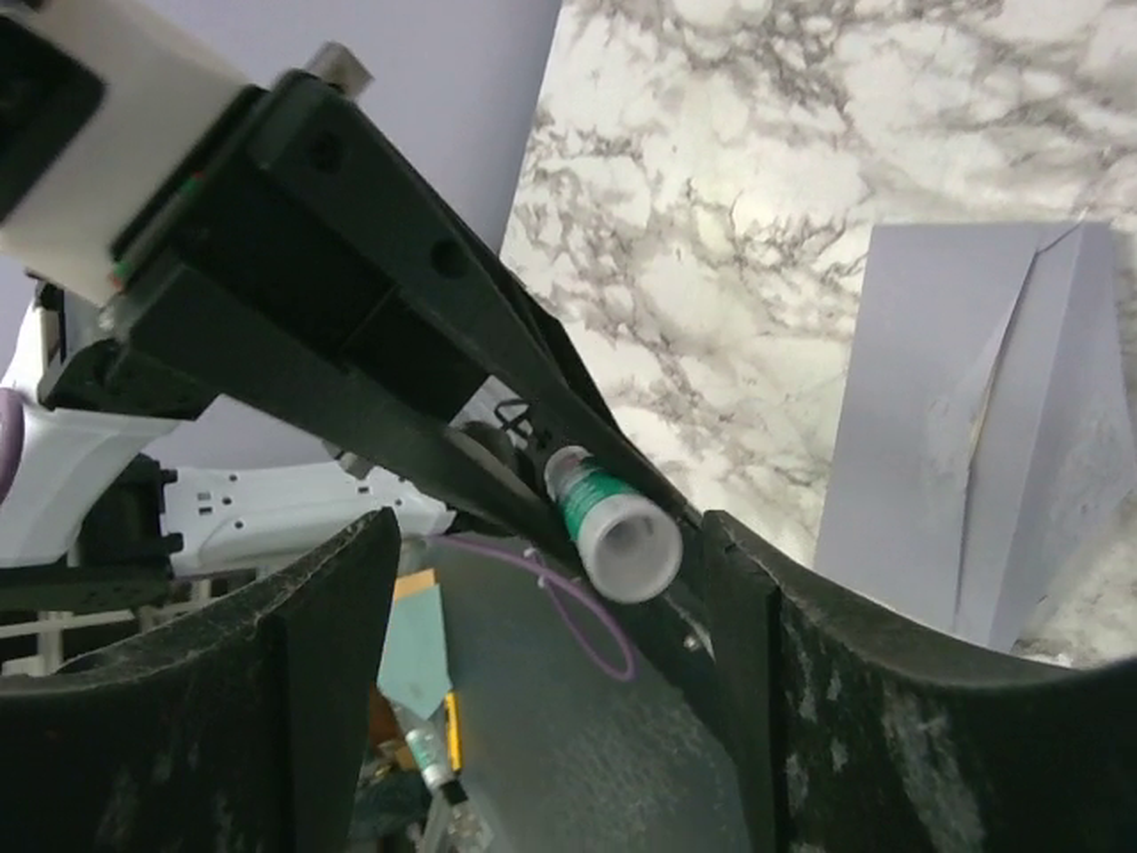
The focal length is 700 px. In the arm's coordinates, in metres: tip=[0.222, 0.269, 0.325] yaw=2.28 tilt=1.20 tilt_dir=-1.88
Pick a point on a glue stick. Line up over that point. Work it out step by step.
Glue stick: pixel (629, 542)
Spot straight below the gripper: (579, 520)
Gap right in the image ≈ 0.018 m
Gap up in the image ≈ -0.004 m
Image right, in the arm's axes = (cos(yaw), sin(yaw)) = (cos(2.28), sin(2.28)) = (-0.651, 0.759)
Image up, in the arm's axes = (-sin(yaw), cos(yaw)) = (-0.759, -0.651)
Move = gap right × image right + gap up × image up = 0.018 × (-0.651, 0.759) + (-0.004) × (-0.759, -0.651) = (-0.009, 0.016) m
Goal = tip + move = (0.222, 0.269) + (-0.009, 0.016) = (0.213, 0.285) m
Length of the move = √((-0.009)² + 0.016²) = 0.018 m
Already lined up (within 0.02 m)? 0.018 < 0.02, so yes
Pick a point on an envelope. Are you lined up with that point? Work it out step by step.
Envelope: pixel (985, 454)
Spot straight below the gripper: (579, 520)
Gap right in the image ≈ -0.042 m, ignoring height (the point only appears right of the landing spot because of the viewpoint)
Gap up in the image ≈ 0.015 m
Image right, in the arm's axes = (cos(yaw), sin(yaw)) = (cos(2.28), sin(2.28)) = (-0.651, 0.759)
Image up, in the arm's axes = (-sin(yaw), cos(yaw)) = (-0.759, -0.651)
Move = gap right × image right + gap up × image up = -0.042 × (-0.651, 0.759) + 0.015 × (-0.759, -0.651) = (0.016, -0.042) m
Goal = tip + move = (0.222, 0.269) + (0.016, -0.042) = (0.238, 0.227) m
Length of the move = √(0.016² + (-0.042)²) = 0.045 m
Lined up (within 0.02 m)? 0.045 ≥ 0.02, so no
